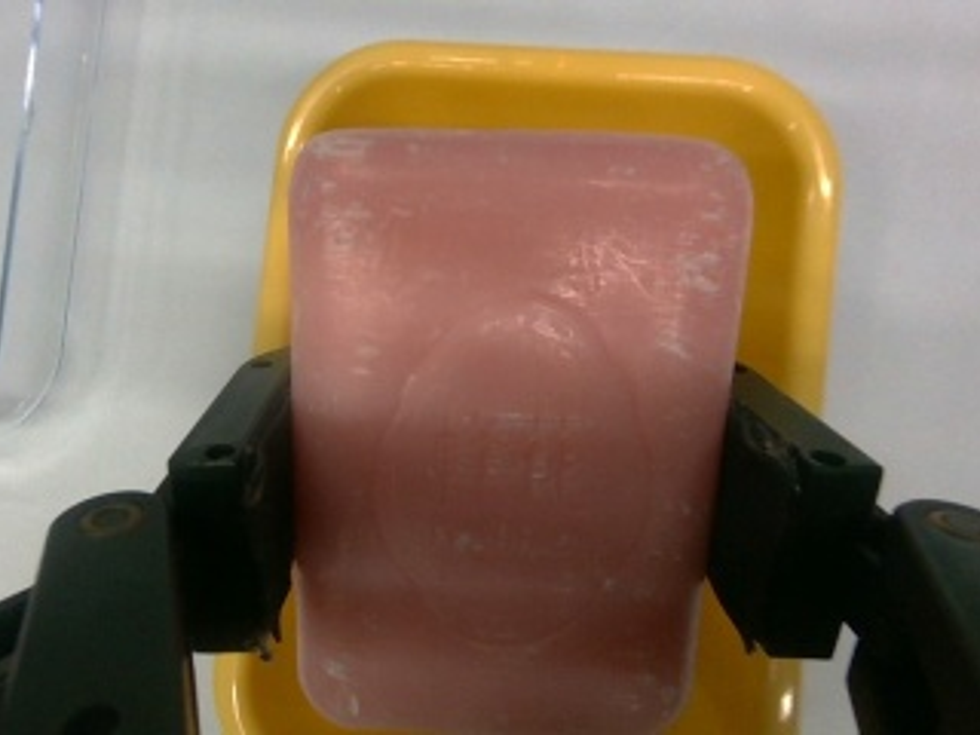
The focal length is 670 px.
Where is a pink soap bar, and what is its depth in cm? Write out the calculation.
Position in the image: (516, 414)
Opposite edges: (295, 431), (721, 431)
Apparent size = 721 - 295 = 426 px
Real size ~ 4.6 cm
Distance from the camera = focal length * real size / apparent size = 670 * 4.6 / 426 = 7.2 cm
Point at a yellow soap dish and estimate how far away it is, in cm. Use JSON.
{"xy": [791, 185], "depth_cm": 10.7}
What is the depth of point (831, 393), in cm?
13.7
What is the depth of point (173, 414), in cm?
15.2
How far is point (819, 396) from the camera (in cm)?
10.6
